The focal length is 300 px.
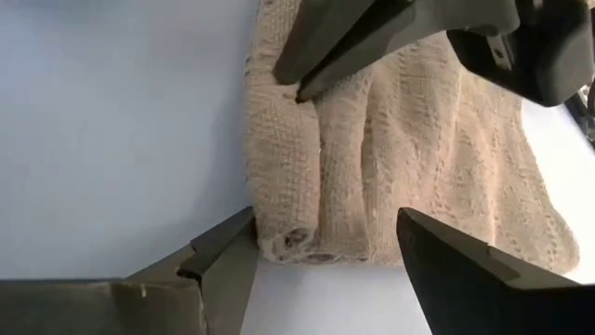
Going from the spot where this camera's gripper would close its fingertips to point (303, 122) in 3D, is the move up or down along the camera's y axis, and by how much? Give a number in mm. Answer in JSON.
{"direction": "up", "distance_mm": 35}

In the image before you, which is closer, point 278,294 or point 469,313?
point 469,313

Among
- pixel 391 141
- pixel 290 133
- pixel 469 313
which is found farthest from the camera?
pixel 391 141

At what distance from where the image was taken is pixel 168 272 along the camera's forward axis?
61 mm

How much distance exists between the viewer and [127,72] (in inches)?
4.05

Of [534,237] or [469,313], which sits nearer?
[469,313]

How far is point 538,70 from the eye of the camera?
0.394 ft

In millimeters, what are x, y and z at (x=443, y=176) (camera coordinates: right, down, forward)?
(83, 4, 171)

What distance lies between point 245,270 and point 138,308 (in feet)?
0.166

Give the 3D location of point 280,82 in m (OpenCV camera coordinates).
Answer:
(-0.006, -0.030, 0.104)

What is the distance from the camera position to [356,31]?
0.330 ft

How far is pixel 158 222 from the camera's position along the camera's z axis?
95 millimetres

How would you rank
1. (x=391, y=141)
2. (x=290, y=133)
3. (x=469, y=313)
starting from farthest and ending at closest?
(x=391, y=141)
(x=290, y=133)
(x=469, y=313)

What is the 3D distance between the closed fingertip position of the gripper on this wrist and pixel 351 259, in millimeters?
23

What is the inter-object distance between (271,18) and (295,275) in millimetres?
99

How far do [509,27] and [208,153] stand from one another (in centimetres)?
11.2

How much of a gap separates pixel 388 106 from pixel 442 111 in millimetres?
36

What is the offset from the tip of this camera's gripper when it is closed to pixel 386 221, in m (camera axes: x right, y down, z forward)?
(0.029, 0.005, 0.026)

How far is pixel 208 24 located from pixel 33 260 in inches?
4.12

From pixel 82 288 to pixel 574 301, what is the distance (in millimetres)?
68

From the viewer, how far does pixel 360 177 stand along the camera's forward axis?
122 millimetres

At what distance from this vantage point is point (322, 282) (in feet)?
0.414

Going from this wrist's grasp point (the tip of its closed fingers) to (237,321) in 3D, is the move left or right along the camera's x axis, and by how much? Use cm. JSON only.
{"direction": "left", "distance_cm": 2.7}

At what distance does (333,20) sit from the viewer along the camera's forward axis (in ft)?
0.303

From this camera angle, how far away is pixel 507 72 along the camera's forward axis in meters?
0.136

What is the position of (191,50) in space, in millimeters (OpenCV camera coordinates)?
(-43, -47, 120)

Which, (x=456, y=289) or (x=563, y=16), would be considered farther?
(x=563, y=16)
